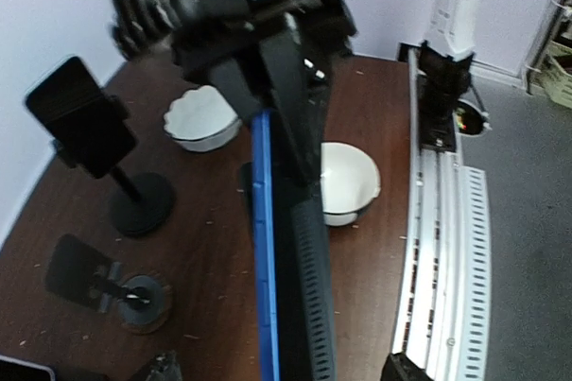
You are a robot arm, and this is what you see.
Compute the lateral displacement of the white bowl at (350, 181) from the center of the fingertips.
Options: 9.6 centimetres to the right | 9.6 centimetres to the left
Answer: 9.6 centimetres to the right
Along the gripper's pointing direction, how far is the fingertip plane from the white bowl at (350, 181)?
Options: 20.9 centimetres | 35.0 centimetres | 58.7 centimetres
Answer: 35.0 centimetres
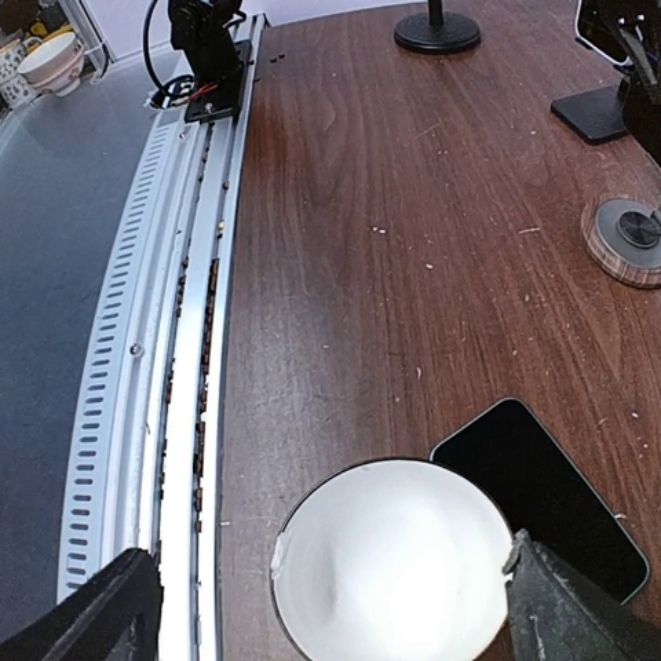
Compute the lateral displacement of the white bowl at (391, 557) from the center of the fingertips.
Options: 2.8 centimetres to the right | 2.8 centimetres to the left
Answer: 2.8 centimetres to the right
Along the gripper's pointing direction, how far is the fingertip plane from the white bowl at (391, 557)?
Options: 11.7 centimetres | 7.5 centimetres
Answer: 7.5 centimetres
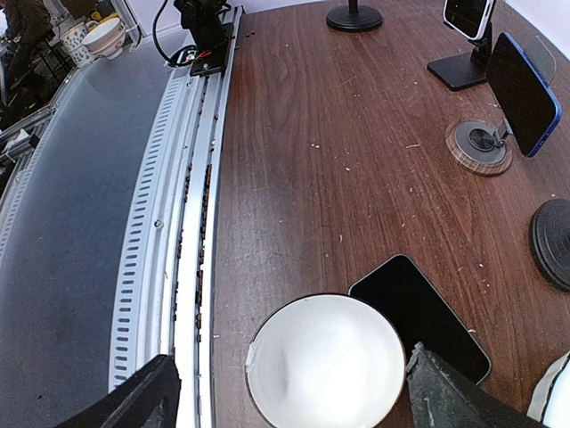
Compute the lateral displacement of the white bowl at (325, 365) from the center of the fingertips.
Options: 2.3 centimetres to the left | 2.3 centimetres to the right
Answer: 2.3 centimetres to the right
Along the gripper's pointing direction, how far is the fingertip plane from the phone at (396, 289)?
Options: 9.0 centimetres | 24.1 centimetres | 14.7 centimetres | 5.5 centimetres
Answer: 14.7 centimetres
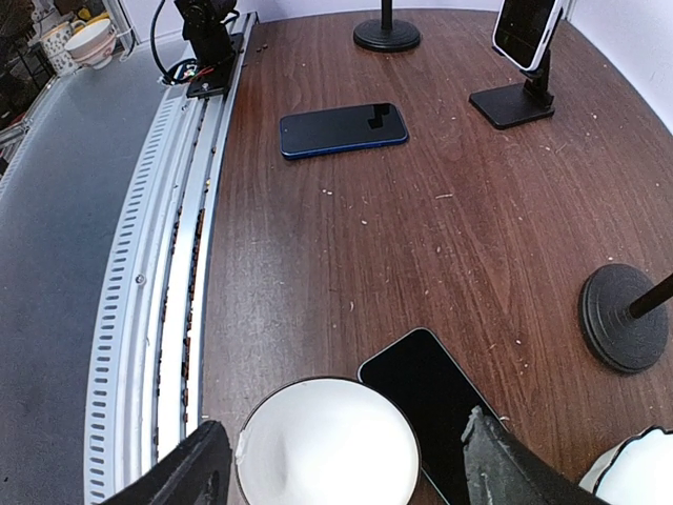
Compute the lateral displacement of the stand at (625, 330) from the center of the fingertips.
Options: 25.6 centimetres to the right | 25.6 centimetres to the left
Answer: 25.6 centimetres to the right
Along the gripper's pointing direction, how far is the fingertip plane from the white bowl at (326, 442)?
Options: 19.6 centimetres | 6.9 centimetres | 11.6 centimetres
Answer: 6.9 centimetres
